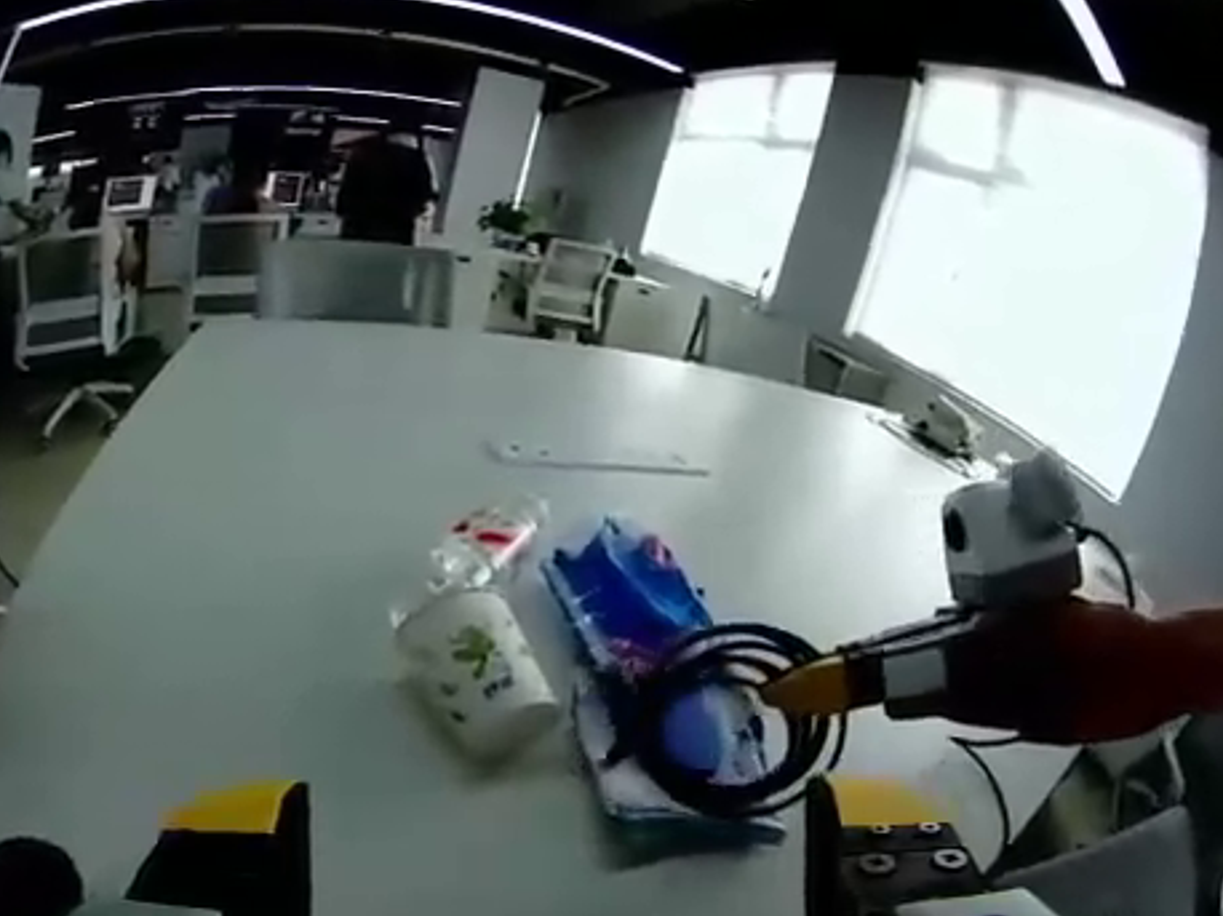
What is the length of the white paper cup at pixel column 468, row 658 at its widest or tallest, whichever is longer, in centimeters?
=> Around 8.9 cm
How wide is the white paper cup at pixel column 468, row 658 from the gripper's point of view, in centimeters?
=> Around 6.2 cm
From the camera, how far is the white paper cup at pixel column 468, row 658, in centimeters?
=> Around 28.3 cm
